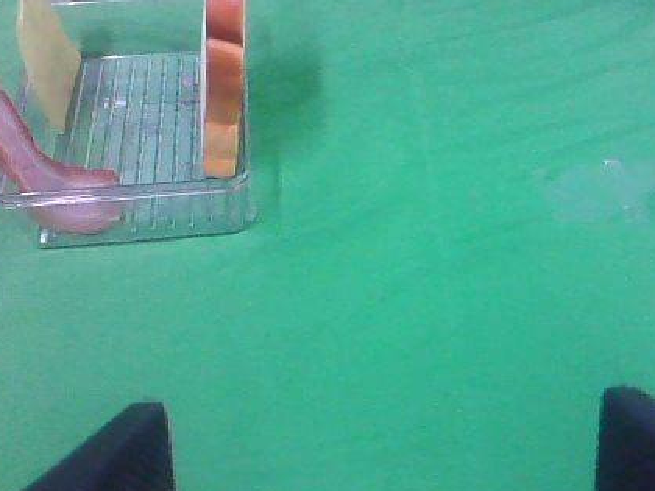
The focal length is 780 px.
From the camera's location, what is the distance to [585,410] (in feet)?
1.222

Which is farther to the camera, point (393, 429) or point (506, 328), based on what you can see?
point (506, 328)

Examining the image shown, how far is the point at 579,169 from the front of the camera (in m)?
0.475

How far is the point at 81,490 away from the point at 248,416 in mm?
293

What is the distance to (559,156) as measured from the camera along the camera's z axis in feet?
1.584

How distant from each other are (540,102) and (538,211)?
98mm

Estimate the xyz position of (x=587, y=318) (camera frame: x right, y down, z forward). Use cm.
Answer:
(13.7, 3.9, 40.5)

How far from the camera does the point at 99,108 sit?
0.524 meters

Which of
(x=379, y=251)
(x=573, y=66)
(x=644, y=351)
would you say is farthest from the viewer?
(x=573, y=66)

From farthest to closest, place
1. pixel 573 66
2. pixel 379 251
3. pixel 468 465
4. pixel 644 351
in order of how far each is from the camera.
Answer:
pixel 573 66
pixel 379 251
pixel 644 351
pixel 468 465

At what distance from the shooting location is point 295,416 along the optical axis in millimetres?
377

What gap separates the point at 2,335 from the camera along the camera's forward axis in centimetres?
41.3

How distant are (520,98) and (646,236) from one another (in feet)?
0.436

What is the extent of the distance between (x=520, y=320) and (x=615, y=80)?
21.7 cm

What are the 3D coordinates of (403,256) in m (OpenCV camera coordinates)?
(0.043, 0.006, 0.437)

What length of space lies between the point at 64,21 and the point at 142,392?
1.061 feet

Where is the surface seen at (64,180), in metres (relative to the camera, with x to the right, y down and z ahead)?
(-0.145, -0.036, 0.446)

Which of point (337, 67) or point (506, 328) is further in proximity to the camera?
point (337, 67)

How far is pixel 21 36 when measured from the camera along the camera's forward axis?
46.4cm

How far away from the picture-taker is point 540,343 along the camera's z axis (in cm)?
39.7

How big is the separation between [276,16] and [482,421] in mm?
349

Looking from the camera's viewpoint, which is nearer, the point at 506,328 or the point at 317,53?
the point at 506,328

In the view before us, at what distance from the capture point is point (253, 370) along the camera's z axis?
394 mm
